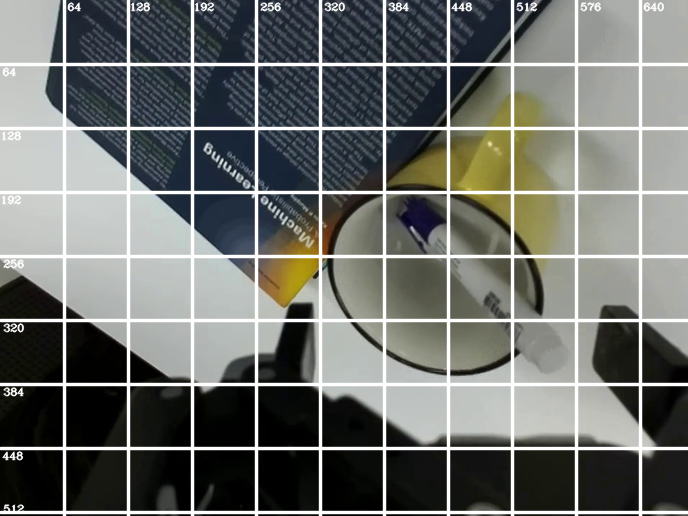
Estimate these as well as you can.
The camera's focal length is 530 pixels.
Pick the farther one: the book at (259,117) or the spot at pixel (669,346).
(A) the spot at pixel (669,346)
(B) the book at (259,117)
(B)

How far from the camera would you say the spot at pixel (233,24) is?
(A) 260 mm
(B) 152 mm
(A)

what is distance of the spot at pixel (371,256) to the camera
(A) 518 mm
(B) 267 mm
(B)

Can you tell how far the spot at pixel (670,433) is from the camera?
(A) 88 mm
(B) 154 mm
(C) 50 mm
(A)

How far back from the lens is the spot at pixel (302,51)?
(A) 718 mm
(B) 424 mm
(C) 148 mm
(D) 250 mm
(D)

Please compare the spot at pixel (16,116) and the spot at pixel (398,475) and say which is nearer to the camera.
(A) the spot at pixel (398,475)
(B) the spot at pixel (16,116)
(A)

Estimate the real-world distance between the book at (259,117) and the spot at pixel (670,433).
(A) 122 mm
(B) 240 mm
(B)

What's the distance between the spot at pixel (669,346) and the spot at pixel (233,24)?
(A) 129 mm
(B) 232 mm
(B)

